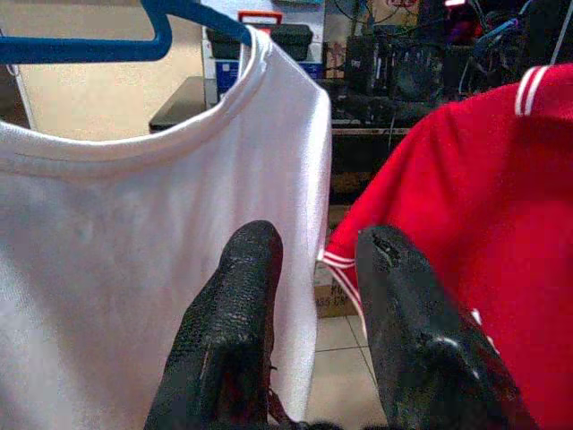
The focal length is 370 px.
The depth gap between the surface at [410, 290] and the farther surface at [245, 96] is 156 millimeters.
The depth gap between the surface at [241, 227] and the farther surface at [13, 251] is 42 millimeters.
The depth gap between the surface at [225, 126] and the farther surface at [409, 149] is 100 millimeters.
The range from the camera to the surface at [153, 248] is 198 millimeters.
The 3D distance between the surface at [13, 251] and the surface at [410, 290] comes to 144 millimeters.
